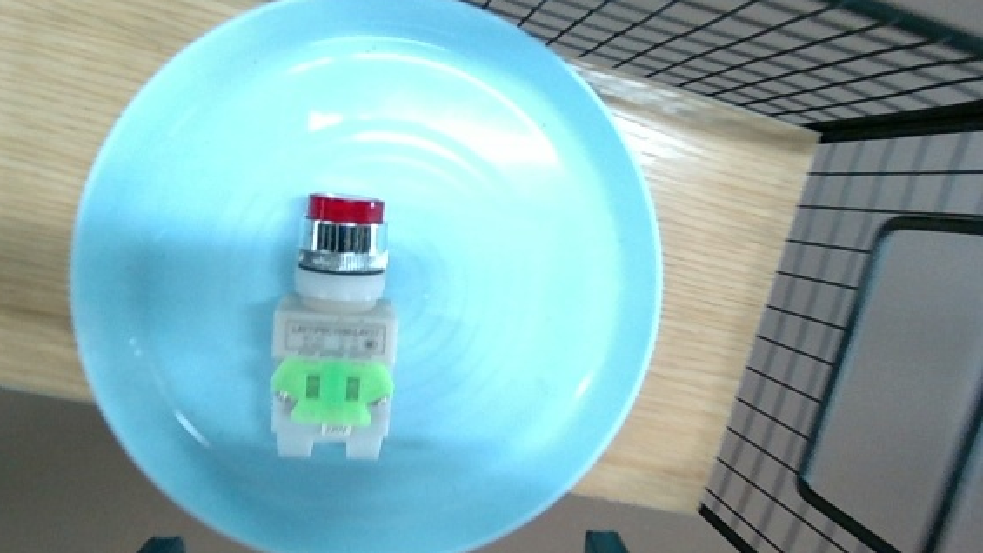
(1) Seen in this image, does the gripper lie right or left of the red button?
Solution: Right
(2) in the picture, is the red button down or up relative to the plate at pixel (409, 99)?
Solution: Down
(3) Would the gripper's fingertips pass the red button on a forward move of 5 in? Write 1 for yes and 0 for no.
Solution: 1
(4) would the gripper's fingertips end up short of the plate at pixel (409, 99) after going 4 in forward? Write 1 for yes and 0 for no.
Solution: 0
